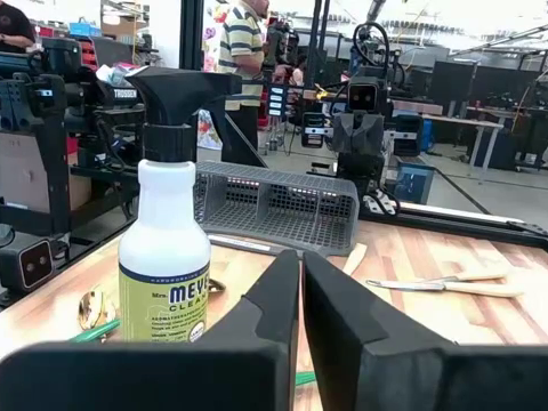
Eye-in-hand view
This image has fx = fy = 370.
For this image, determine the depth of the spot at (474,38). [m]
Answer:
4.345 m
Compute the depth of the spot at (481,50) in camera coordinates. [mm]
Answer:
4399 mm
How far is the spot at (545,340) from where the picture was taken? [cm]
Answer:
42.0 cm
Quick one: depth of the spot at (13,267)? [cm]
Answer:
37.4 cm
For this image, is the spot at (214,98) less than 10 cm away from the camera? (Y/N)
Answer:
N
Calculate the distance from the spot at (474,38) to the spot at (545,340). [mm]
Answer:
4894 mm
